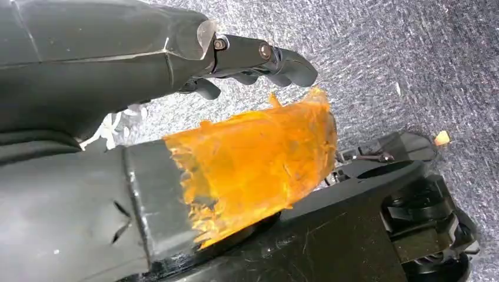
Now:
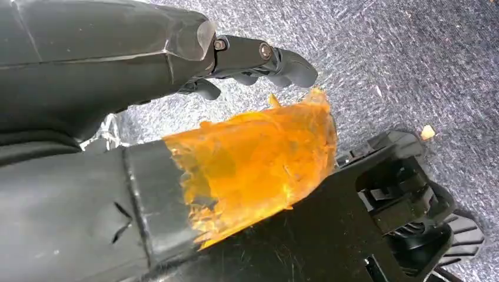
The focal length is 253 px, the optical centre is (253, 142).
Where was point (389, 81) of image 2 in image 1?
[411, 80]
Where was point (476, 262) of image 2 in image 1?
hidden
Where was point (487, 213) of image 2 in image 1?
[487, 226]
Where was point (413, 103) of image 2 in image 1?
[432, 106]
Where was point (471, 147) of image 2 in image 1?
[484, 159]
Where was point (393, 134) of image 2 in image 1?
[406, 135]
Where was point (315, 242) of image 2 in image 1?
[333, 271]
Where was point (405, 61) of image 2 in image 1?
[432, 61]
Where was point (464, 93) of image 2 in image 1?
[489, 102]
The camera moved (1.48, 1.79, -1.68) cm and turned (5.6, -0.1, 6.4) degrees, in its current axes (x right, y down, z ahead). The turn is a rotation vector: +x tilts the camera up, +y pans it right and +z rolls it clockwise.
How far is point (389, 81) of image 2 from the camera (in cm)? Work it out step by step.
Match in image 1: (411, 80)
Lens distortion: small
With the camera's turn undone = (411, 80) rotated by (-5.6, 0.1, -6.4) degrees = (402, 89)
Disparity in x = 402 - 389 = 13 px
Pixels from centre = 402 - 253 = 149 px
Depth = (focal length * move right - pixels from centre * move ahead) / disparity = (253 * 1.48 - 149 * (-1.68)) / 13 = (374.44 - (-250.32)) / 13 = 624.76 / 13 = 48.1 cm
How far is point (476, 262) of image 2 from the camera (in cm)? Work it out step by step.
Match in image 1: hidden, so can't triangulate
Depth by eye ~ 44.1 cm
